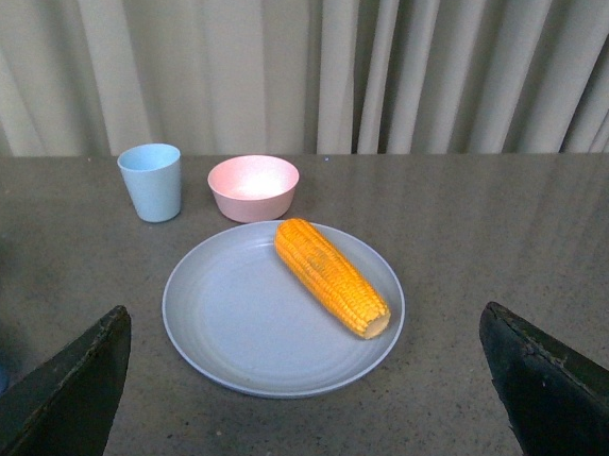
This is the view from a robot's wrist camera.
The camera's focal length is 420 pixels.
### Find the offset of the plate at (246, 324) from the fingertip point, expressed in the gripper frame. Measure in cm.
Travel 3.1 cm to the left, 21.7 cm down and 22.3 cm forward.

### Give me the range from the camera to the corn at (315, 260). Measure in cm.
The camera is 41.3 cm from the corn at (315, 260).

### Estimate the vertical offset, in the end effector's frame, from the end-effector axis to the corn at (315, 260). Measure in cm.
The up/down offset of the corn at (315, 260) from the tool axis, in the tool frame, is 17.1 cm down.

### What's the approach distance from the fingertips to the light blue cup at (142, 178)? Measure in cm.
It's 39.1 cm.

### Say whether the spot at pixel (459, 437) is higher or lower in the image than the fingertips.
In the image, the spot at pixel (459, 437) appears lower than the fingertips.

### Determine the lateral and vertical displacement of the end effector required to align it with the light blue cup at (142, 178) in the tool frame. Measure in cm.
To center the light blue cup at (142, 178) on the tool axis, the gripper moves 16.2 cm to the left and 14.1 cm down.

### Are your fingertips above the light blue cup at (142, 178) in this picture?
No.

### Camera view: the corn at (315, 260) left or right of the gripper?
From what I can see, right.

